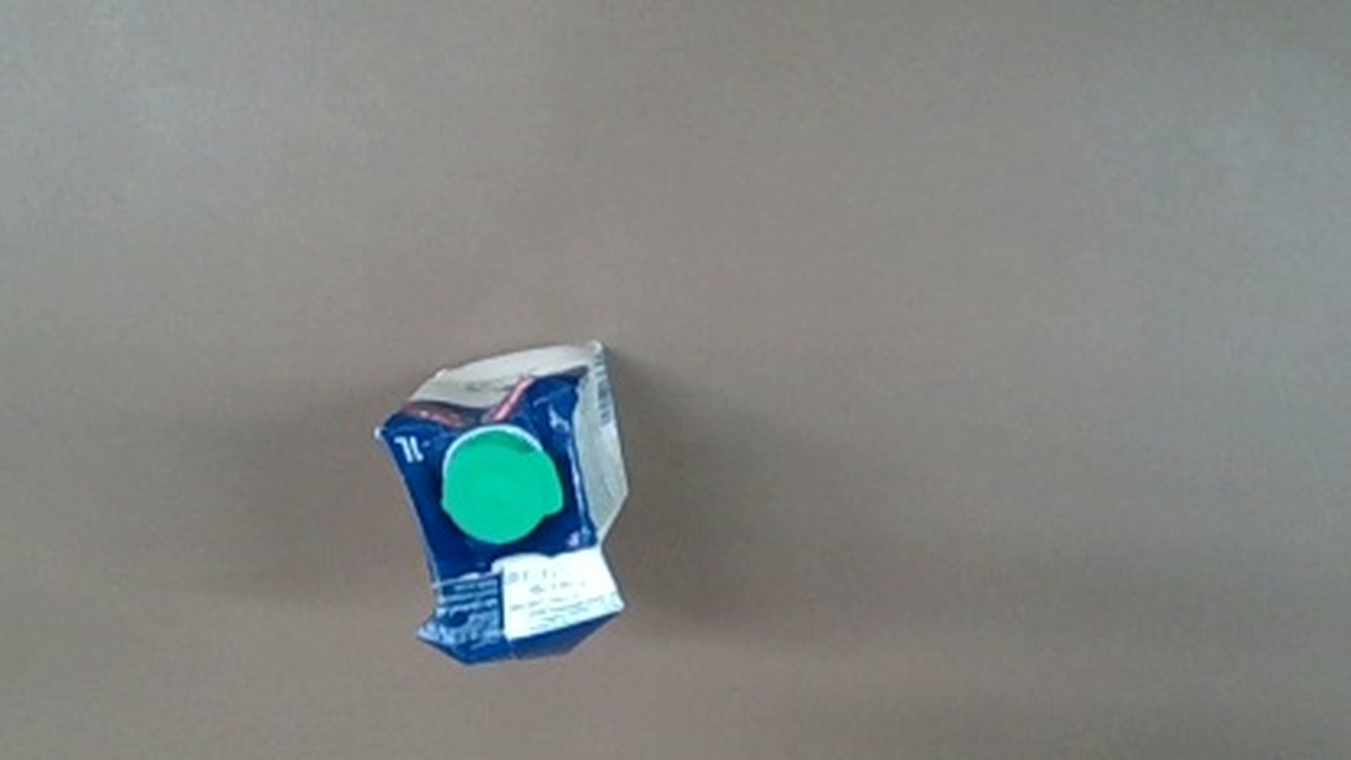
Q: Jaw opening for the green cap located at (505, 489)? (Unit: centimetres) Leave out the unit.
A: 3.4
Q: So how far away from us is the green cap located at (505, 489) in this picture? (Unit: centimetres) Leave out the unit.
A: 36.6
